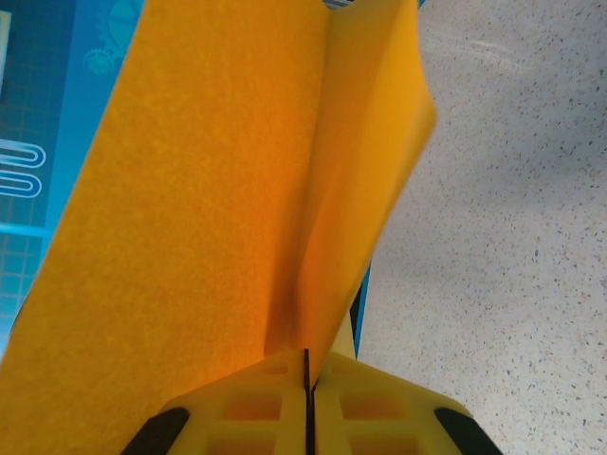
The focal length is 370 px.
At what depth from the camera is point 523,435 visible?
0.29 m

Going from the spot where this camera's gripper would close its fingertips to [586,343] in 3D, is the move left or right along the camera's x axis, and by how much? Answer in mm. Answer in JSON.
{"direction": "right", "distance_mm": 191}

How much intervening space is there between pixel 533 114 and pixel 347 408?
1.174ft

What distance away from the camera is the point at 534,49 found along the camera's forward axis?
13.45 inches

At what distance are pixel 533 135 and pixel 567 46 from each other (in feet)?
0.24

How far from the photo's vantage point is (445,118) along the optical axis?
0.49 metres

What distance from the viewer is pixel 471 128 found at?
0.43 meters

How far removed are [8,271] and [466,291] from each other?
2.308 feet

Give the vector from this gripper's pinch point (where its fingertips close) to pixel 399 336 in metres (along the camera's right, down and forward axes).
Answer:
(0.135, 0.116, 0.441)

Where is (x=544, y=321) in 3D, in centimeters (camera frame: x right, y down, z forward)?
(18.8, 7.1, 28.8)

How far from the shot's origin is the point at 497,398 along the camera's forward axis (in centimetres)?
32.6

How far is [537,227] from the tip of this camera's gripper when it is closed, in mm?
293

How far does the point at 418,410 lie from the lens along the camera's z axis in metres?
0.06

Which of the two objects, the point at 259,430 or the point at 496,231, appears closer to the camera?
the point at 259,430

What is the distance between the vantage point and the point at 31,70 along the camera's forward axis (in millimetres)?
605

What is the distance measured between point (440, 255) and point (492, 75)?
0.21m

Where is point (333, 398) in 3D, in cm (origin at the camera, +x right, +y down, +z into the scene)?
(0.5, 3.0, 6.6)

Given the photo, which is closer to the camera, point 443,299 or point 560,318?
point 560,318

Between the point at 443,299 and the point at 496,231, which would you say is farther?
the point at 443,299

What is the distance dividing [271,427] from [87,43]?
0.77 metres

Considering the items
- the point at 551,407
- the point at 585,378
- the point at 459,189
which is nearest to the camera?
the point at 585,378

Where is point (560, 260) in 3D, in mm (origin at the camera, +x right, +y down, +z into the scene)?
(196, 22, 282)

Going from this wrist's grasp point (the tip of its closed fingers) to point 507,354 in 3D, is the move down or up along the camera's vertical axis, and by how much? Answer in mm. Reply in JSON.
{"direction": "down", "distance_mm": 73}

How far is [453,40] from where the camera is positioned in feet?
1.64

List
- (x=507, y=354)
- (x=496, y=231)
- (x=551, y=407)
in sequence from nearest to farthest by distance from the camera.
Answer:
1. (x=551, y=407)
2. (x=507, y=354)
3. (x=496, y=231)

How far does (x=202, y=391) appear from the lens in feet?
0.23

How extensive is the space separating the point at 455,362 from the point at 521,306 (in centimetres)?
11.3
